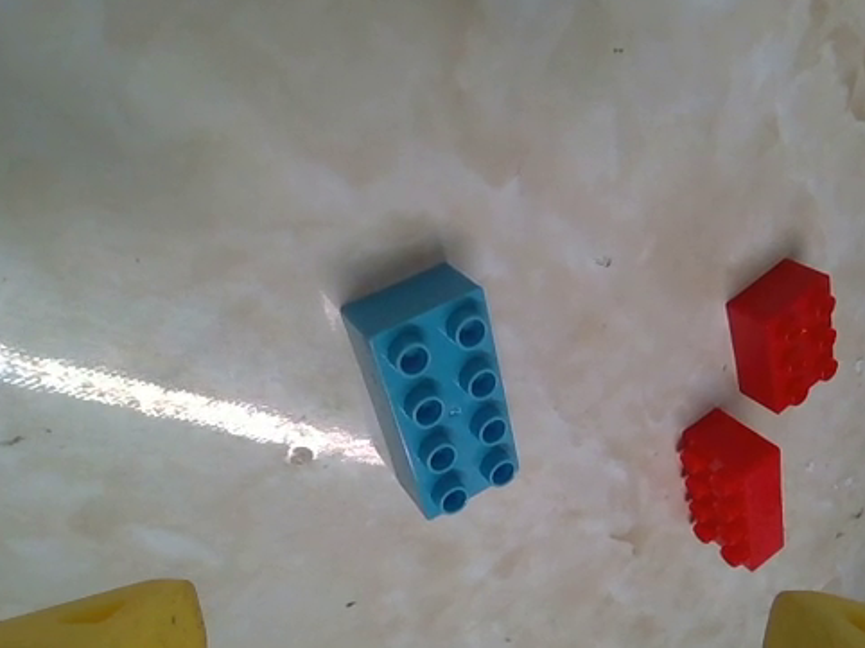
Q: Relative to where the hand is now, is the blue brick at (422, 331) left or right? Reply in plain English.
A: Left, I think.
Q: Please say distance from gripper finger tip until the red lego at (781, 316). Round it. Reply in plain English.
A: 19 centimeters, roughly.
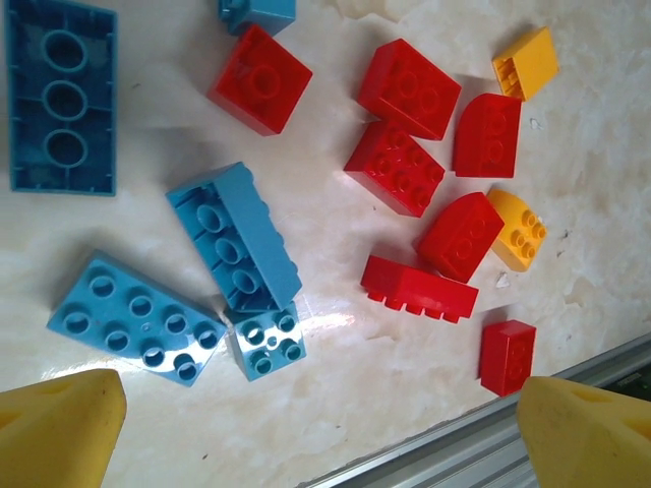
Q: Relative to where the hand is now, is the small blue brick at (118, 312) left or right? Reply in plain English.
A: Left, I think.
